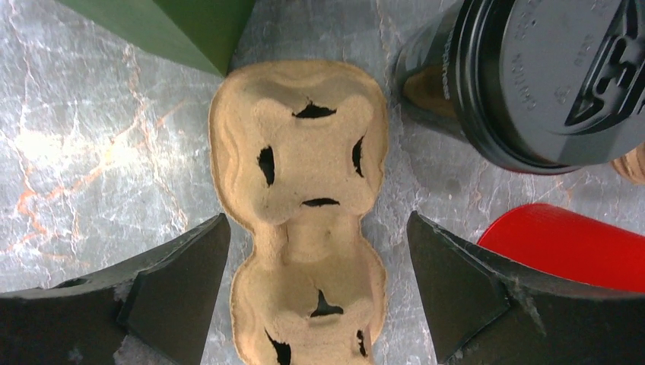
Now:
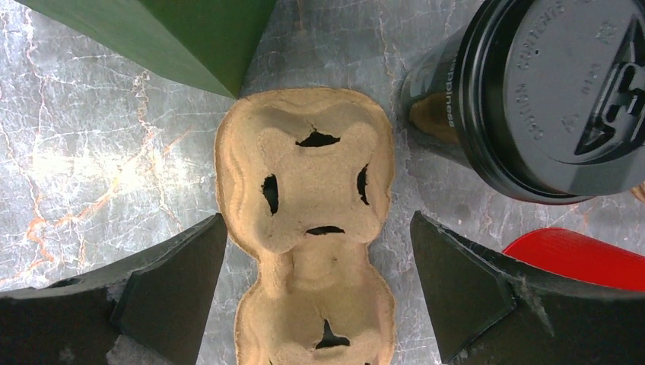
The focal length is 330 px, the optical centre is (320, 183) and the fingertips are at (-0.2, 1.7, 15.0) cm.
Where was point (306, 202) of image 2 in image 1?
[302, 174]
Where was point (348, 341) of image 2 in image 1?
[342, 310]
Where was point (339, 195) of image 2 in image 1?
[335, 167]
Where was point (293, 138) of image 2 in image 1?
[289, 109]
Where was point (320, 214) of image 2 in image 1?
[316, 185]
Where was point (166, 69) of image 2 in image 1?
[151, 42]
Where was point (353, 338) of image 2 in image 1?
[346, 307]
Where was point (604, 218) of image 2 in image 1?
[586, 194]
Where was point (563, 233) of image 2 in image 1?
[548, 208]
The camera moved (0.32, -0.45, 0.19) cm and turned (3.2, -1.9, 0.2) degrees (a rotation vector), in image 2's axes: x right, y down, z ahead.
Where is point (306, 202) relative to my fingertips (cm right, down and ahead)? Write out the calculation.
Match in image 1: (302, 174)
Lens distortion: small
Corrected for the turn = (302, 174) rotated by (-3.2, 1.9, -0.2) degrees = (313, 192)
Parallax in y = 192 − 202 = -10 px
Pixels from centre = 192 − 183 = 9 px
Depth = (focal length × move down − pixels from centre × move ahead) ÷ parallax = (330 × (-0.45) − 9 × 0.19) ÷ (-10) = (-148.5 − 1.71) ÷ (-10) = -150.21 ÷ (-10) = 15.0 cm
Right of the camera = (x − centre x) × depth ÷ focal length = (306 − 320) × 15.0 ÷ 330 = -0.6 cm
Down from the camera = (y − centre y) × depth ÷ focal length = (202 − 183) × 15.0 ÷ 330 = 0.9 cm
Offset = (right, down, depth) − fingertips = (-0.6, 0.9, 15.0) − (-0.2, 1.7, 15.0) = (-0.4, -0.8, 0.0) cm
Between the fingers? maybe
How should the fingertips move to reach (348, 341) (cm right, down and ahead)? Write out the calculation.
Match in image 1: (342, 310)
Lens distortion: small
Corrected for the turn = (342, 310) rotated by (-3.2, 1.9, -0.2) degrees = (354, 332)
Parallax in y = 332 − 341 = -9 px, too small to triangulate
Estimated depth ≈ 17.6 cm
Right of the camera = (x − centre x) × depth ÷ focal length = (348 − 320) × 17.6 ÷ 330 = 1.5 cm
Down from the camera = (y − centre y) × depth ÷ focal length = (341 − 183) × 17.6 ÷ 330 = 8.4 cm
Offset = (right, down, depth) − fingertips = (1.5, 8.4, 17.6) − (-0.2, 1.7, 15.0) = (1.7, 6.7, 2.6) cm
Between the fingers? no
